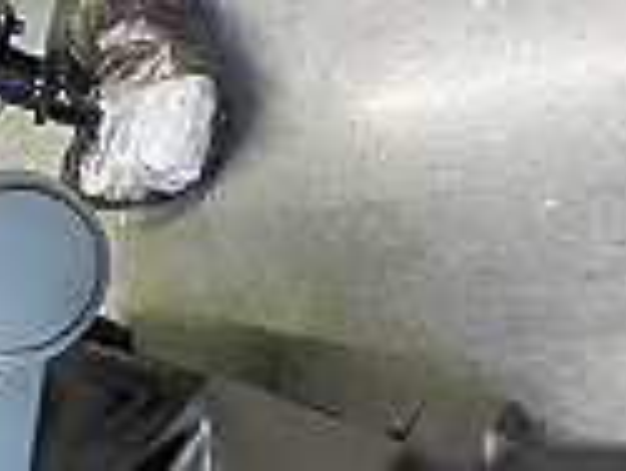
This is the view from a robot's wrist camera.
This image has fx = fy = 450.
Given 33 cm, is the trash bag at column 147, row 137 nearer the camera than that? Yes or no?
No
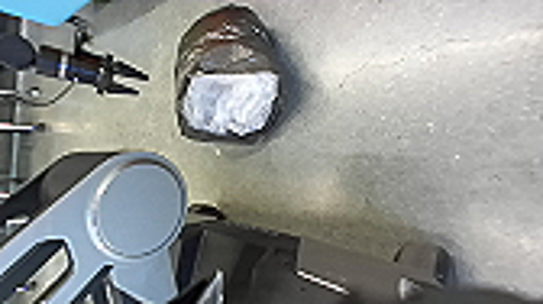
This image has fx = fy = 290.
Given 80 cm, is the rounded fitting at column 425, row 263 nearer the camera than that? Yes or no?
Yes
